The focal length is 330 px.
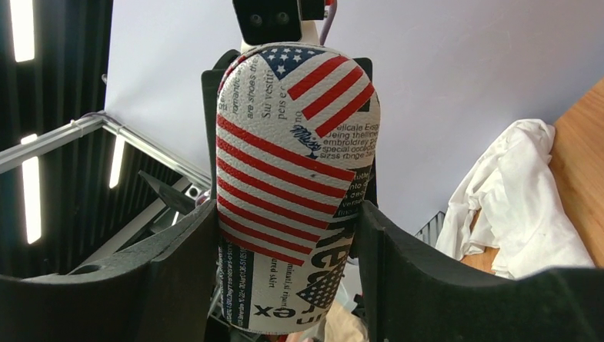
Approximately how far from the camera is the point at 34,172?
251.7 centimetres

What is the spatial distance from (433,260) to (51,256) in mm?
4191

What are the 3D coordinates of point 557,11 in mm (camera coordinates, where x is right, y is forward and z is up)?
(423, 535, 264)

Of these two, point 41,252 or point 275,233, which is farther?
point 41,252

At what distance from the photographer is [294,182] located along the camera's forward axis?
0.383ft

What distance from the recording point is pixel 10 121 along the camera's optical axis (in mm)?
2036

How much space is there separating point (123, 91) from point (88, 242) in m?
3.612

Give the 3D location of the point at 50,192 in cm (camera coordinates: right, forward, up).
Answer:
(-218.3, 285.2, -18.6)

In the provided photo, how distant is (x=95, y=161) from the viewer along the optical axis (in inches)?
124.61

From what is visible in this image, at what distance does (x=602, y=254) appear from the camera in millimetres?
365

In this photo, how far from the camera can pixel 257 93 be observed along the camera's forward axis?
0.108 metres

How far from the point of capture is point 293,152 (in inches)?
4.45

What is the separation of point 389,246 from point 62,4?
2702 millimetres

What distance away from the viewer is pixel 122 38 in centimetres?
82.0

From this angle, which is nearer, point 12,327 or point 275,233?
point 12,327

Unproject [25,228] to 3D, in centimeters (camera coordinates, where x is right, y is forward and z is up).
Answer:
(-232.5, 276.5, -48.4)

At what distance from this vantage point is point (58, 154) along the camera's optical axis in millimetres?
2712

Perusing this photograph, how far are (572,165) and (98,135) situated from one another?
3424mm

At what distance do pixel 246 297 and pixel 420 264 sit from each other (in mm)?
87

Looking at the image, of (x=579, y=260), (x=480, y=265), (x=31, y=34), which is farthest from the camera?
(x=31, y=34)

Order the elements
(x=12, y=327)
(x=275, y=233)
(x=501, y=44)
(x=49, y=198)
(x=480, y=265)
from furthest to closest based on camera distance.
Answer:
(x=49, y=198), (x=501, y=44), (x=480, y=265), (x=275, y=233), (x=12, y=327)

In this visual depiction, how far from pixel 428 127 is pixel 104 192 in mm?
3730
